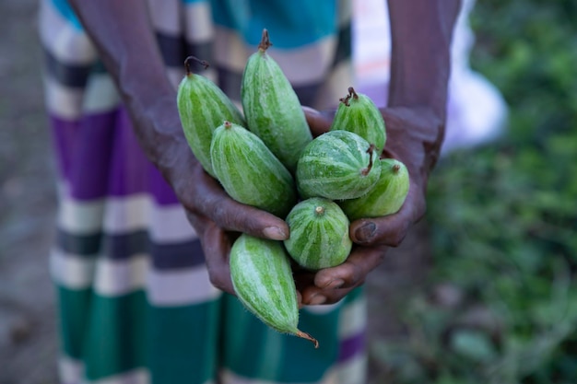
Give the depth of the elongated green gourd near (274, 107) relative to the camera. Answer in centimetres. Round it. 71 cm.
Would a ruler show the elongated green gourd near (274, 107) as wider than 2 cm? Yes.
